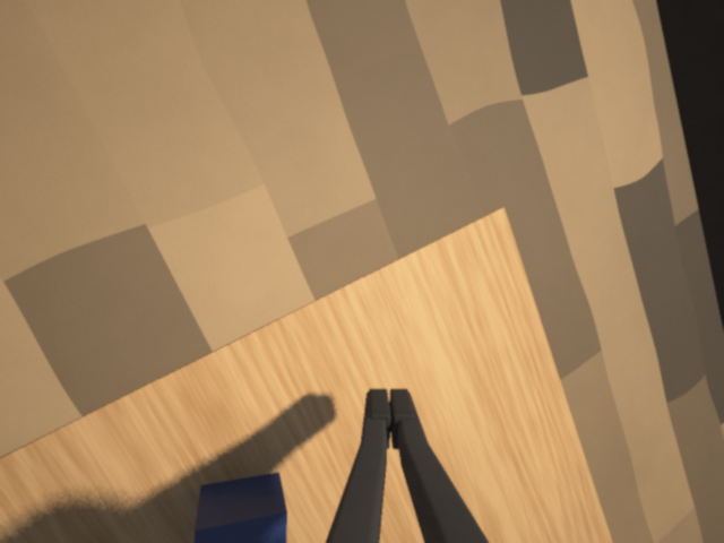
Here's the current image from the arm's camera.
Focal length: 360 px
What is the depth value of the block at pixel (242, 511)? Answer in a sentence. Its depth is about 0.125 m.
how far apart point (630, 72) and the block at pixel (242, 511)
Tell me briefly. Close to 0.284 m.
Given 0.1 m, is point (460, 27) nearer the camera than that? no
How far from the camera would you say point (212, 365) is? Tell me briefly. Roughly 0.136 m.
